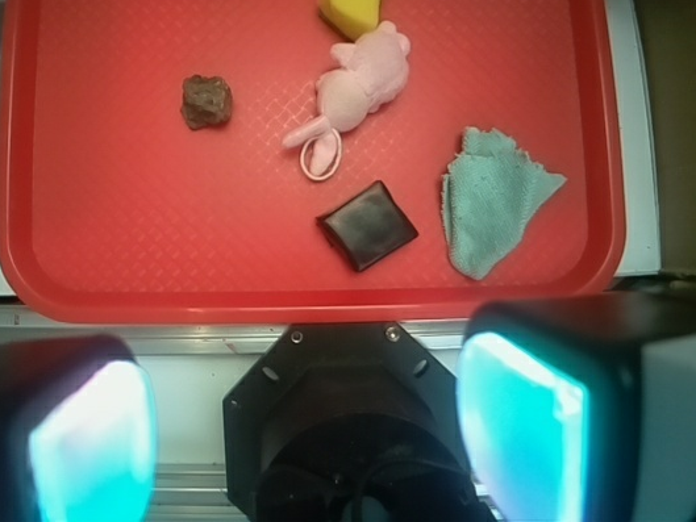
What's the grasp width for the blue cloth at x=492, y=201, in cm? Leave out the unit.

5.8

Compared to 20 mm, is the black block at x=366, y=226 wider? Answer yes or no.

yes

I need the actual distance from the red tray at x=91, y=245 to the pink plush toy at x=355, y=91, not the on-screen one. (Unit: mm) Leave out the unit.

197

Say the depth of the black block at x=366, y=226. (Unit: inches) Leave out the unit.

10.3

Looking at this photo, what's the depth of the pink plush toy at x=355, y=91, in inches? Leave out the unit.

10.1

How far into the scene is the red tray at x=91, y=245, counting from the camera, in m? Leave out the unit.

0.283

